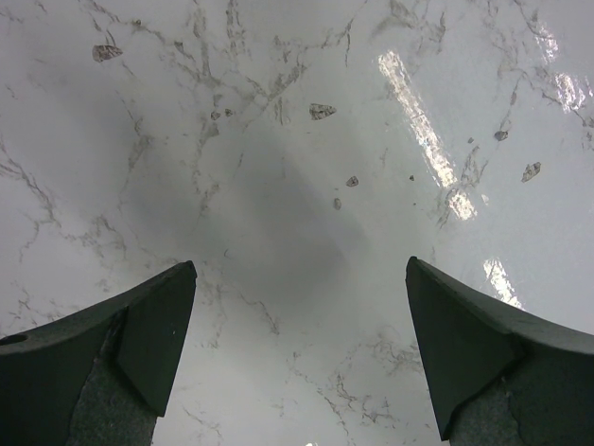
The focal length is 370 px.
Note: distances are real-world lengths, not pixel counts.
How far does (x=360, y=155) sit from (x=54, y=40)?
0.414 ft

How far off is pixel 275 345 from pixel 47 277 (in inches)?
4.35

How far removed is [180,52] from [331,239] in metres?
0.100

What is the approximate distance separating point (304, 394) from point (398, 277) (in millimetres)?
84

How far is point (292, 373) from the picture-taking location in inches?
7.75

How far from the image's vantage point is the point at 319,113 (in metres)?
0.155

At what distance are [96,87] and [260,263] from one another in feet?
0.323

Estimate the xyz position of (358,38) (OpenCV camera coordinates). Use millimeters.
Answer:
(25, -74, 147)

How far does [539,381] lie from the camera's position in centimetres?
6.5

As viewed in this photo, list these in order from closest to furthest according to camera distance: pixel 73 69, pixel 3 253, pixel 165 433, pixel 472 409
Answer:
pixel 472 409 < pixel 73 69 < pixel 3 253 < pixel 165 433

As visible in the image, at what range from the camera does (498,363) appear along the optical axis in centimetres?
7.8

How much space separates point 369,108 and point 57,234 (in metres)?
0.145

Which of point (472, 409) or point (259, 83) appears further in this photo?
point (259, 83)

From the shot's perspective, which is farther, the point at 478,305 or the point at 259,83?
the point at 259,83

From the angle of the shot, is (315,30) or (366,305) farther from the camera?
(366,305)

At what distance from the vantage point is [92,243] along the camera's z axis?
0.164 m

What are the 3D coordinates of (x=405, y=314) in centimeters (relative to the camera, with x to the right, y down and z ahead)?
(5.6, 4.8, 19.1)

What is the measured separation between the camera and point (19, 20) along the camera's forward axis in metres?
0.135

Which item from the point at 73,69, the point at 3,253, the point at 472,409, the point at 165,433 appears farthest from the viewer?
the point at 165,433

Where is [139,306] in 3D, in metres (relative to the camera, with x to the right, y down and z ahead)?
(-0.042, 0.022, 0.100)

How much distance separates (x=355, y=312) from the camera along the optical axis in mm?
188

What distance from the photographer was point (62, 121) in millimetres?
147

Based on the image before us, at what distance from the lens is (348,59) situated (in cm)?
14.9
